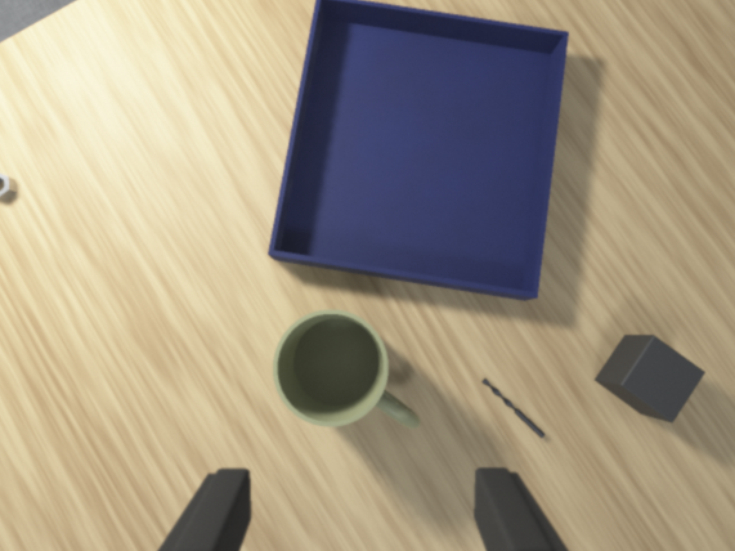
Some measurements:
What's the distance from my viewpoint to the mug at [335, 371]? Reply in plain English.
The camera is separated from the mug at [335, 371] by 41.7 centimetres.
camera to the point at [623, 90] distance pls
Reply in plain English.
The depth of the point at [623, 90] is 45.3 centimetres.
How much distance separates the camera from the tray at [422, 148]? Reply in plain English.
Along the camera's viewing axis, the tray at [422, 148] is 44.1 centimetres out.
